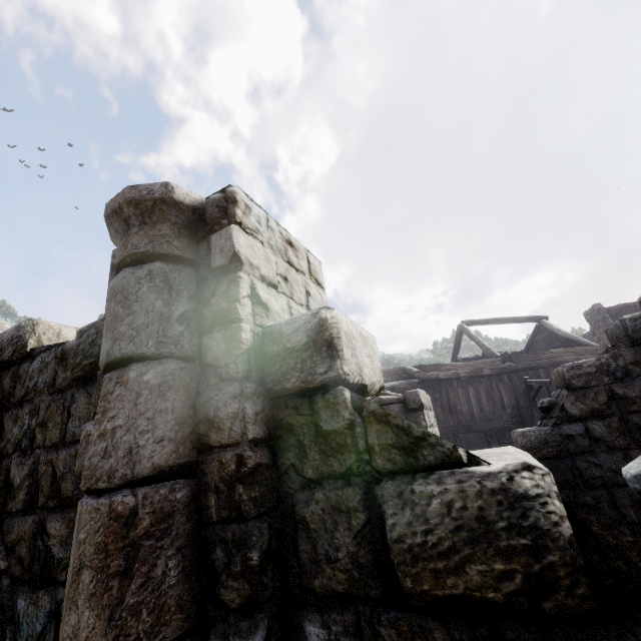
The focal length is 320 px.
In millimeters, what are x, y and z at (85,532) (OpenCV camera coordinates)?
(-1064, 960, 1452)

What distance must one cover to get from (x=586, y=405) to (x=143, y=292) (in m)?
6.31

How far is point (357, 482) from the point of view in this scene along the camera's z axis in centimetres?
152

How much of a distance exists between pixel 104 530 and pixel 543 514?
5.86 ft

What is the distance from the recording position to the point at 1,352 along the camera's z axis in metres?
3.52

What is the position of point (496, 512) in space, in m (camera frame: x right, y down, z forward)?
(0.67, 0.73, 1.21)

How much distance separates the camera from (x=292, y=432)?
5.69 feet

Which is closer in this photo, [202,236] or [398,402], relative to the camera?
[202,236]

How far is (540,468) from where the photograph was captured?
122 centimetres

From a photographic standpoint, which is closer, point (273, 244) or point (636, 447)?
point (273, 244)

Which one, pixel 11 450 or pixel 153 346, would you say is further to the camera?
pixel 11 450

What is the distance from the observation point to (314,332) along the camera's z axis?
5.82 feet

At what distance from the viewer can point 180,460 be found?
1608 millimetres

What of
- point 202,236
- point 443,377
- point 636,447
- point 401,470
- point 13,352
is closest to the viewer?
point 401,470

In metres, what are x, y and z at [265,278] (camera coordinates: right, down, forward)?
(-0.36, -0.28, 2.14)

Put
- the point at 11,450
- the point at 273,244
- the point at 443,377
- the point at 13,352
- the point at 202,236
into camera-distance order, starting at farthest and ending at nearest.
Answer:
the point at 443,377 → the point at 13,352 → the point at 11,450 → the point at 273,244 → the point at 202,236

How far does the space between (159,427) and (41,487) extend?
6.42 feet

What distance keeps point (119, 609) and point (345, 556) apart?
3.09ft

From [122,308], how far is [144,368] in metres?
0.40

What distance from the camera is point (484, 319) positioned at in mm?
20812

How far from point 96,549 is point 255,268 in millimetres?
1587

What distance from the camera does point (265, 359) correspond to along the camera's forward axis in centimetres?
188

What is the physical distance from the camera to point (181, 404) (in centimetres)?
171
